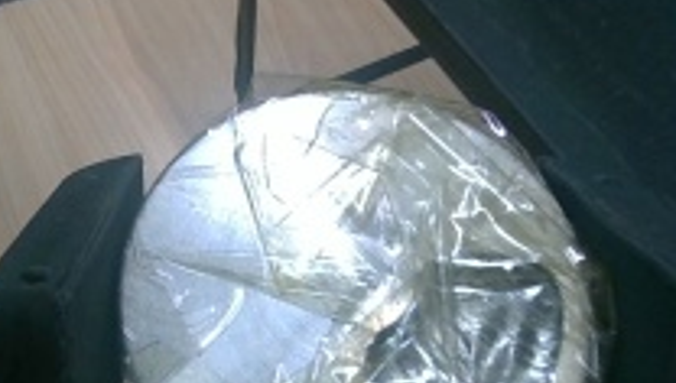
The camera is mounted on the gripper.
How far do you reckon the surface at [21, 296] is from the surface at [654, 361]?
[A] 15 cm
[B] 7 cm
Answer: B
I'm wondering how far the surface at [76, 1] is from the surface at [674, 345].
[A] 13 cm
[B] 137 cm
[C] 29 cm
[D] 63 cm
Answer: D
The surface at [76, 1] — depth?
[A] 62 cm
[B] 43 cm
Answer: A
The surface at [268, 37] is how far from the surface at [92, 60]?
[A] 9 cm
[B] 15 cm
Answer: B
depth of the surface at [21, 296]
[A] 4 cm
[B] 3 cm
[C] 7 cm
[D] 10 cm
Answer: C
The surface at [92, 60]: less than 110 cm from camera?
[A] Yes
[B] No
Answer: A
